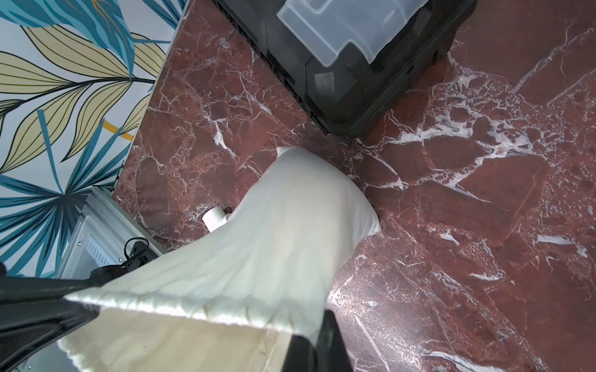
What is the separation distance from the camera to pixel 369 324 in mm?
387

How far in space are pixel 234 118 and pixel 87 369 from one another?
0.435m

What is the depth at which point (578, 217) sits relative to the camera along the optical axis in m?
0.288

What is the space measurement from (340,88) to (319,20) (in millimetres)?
63

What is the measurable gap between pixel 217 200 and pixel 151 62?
1.275 ft

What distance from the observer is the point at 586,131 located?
286 mm

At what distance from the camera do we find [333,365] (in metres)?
0.069

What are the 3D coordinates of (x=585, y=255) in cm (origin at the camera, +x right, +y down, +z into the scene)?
(33.7, 7.6, 28.4)

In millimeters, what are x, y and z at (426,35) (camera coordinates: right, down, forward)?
(132, -144, 250)

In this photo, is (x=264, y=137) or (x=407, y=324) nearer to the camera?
(x=407, y=324)

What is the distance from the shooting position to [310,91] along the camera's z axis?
0.254m

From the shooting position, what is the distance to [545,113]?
11.90 inches

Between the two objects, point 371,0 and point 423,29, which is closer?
point 371,0

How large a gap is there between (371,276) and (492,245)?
16.6 centimetres

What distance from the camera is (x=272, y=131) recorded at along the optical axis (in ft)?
1.539

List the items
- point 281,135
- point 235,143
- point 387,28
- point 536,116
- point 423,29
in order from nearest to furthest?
point 387,28
point 423,29
point 536,116
point 281,135
point 235,143

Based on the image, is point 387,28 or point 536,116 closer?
point 387,28

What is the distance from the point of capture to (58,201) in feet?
2.093

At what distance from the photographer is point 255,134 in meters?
0.484

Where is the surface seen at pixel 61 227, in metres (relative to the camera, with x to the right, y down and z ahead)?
(-0.572, 0.092, 0.674)

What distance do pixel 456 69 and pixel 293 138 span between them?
0.265 metres

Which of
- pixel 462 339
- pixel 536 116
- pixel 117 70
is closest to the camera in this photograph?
pixel 536 116

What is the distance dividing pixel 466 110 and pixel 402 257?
8.31 inches
